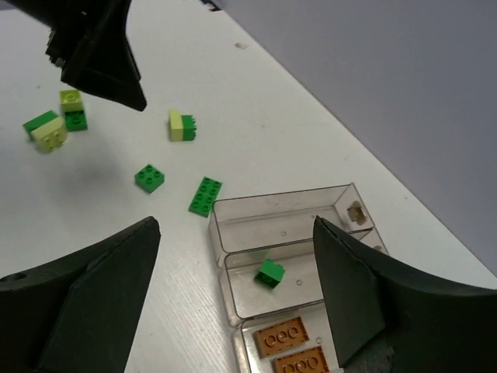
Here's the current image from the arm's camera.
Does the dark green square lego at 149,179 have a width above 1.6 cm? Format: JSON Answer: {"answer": true}
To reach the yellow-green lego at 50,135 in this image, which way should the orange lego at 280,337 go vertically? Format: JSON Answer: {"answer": "up"}
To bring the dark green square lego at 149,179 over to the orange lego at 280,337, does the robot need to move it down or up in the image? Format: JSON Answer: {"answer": "down"}
